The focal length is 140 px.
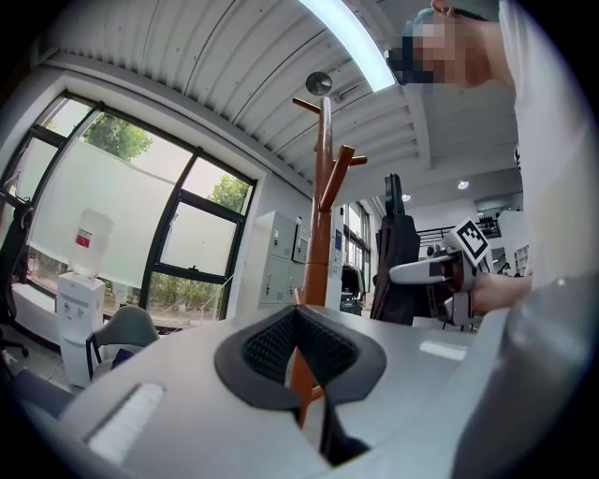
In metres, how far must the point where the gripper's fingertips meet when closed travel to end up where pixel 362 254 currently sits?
5.971

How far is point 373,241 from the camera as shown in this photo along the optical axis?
6.379m

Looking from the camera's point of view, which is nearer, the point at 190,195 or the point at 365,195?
the point at 190,195

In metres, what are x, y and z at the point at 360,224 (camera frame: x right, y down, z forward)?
(2.642, -0.592, 5.680)

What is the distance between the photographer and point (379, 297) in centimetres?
18.2

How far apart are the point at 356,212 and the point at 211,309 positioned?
546.7cm

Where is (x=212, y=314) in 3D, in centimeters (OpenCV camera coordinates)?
(-107.5, 97.1, 149.4)

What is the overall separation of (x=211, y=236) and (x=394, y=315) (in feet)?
6.055

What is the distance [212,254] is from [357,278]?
3171mm

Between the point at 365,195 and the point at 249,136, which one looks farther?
the point at 365,195

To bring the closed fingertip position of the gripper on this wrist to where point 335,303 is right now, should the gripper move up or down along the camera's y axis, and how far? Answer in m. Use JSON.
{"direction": "down", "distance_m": 0.945}

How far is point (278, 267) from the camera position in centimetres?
134.9

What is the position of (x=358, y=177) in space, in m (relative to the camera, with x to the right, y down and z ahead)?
(1.031, -1.037, 2.193)

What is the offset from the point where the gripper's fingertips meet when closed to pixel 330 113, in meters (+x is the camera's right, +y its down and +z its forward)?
(0.079, -0.386, 0.190)

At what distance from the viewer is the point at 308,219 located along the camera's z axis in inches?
100.80

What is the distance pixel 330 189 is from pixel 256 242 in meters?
1.362

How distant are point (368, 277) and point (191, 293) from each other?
633.5cm

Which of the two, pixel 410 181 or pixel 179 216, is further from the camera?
pixel 410 181

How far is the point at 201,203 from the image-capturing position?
1476 mm

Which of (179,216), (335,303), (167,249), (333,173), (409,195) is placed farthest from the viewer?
(409,195)

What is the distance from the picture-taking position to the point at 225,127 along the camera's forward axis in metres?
1.344

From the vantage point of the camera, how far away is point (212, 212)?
5.180 ft

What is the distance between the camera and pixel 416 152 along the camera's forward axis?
1.429 metres

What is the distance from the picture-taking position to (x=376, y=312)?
0.176m

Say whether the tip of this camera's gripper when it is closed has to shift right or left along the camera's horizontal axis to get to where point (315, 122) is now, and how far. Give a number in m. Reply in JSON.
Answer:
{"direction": "right", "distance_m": 0.197}

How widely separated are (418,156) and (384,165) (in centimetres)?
53.4

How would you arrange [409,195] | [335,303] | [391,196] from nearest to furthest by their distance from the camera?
[391,196]
[335,303]
[409,195]
